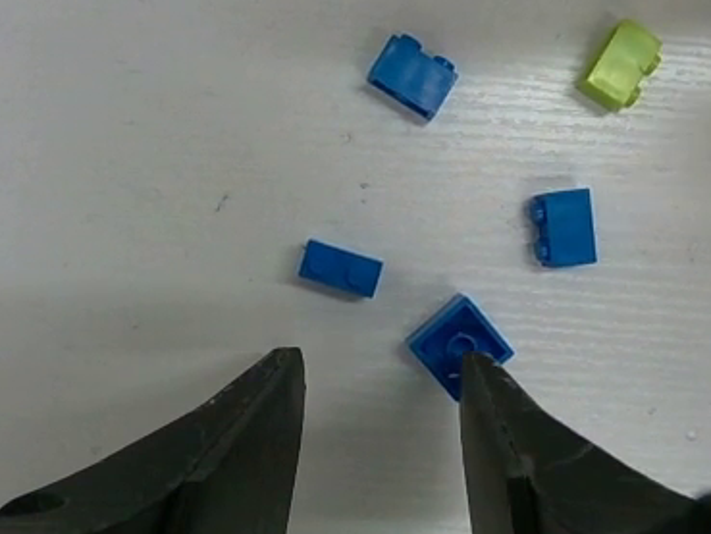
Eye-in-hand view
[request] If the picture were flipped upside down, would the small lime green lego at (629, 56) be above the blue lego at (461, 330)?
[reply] no
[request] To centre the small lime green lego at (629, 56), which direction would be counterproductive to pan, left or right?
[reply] left
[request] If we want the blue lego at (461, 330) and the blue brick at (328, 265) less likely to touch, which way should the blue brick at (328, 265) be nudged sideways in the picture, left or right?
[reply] left
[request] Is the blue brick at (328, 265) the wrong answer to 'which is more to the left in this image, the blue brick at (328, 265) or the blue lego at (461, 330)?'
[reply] no
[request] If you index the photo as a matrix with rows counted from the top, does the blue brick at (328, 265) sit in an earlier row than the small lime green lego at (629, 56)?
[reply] no
